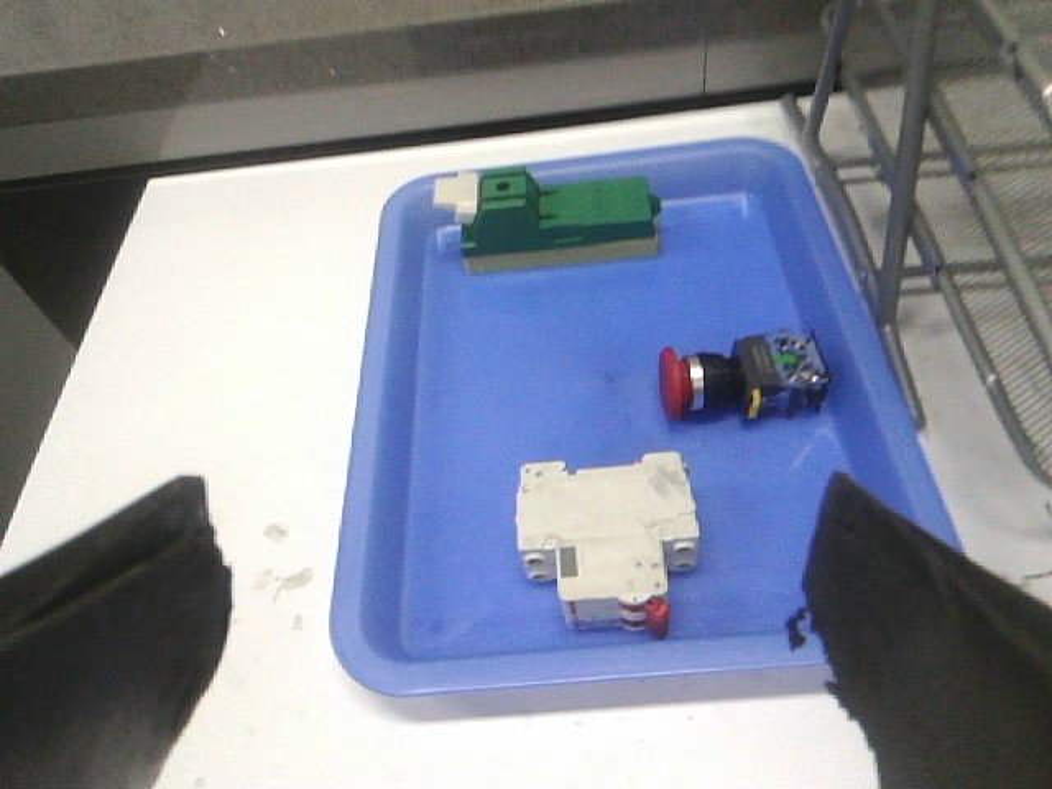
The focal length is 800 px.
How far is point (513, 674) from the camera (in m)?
0.312
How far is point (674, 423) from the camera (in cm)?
40.6
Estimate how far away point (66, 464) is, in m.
0.445
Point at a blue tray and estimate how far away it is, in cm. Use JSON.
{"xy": [495, 373], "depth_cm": 44.2}
